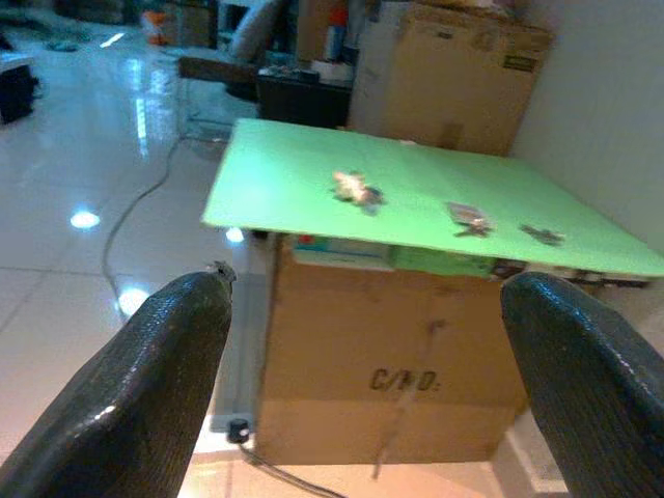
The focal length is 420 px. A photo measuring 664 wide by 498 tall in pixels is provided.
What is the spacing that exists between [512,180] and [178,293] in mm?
808

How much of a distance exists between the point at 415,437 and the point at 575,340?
844 mm

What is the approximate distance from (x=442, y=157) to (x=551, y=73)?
0.302 meters

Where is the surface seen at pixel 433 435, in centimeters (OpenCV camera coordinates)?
(19.0, 36.4, 83.6)

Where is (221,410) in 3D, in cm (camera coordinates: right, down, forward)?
(-23.8, 33.1, 88.0)

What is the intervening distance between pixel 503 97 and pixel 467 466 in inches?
31.22

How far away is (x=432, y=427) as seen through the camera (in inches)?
32.37

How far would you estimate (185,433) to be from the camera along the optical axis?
0.244 feet

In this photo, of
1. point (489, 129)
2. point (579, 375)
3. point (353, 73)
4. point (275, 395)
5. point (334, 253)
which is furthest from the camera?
point (353, 73)

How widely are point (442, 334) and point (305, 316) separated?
224mm

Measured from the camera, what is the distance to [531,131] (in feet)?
2.997

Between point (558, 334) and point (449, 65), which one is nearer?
point (558, 334)

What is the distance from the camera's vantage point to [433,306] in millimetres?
647

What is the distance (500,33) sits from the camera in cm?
85.1

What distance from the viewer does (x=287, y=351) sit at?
66.9cm

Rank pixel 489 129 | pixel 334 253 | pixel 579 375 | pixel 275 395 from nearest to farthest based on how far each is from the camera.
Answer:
pixel 579 375 → pixel 334 253 → pixel 275 395 → pixel 489 129

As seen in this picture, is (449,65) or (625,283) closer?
(625,283)

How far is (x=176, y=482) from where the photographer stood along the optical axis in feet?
0.244

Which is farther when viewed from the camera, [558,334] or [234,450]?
[234,450]

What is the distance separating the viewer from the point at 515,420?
2.845 ft

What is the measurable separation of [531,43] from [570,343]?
0.976 metres

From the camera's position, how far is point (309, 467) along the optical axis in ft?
2.697

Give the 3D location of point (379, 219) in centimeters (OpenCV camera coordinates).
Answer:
(5.1, -3.7, 50.9)
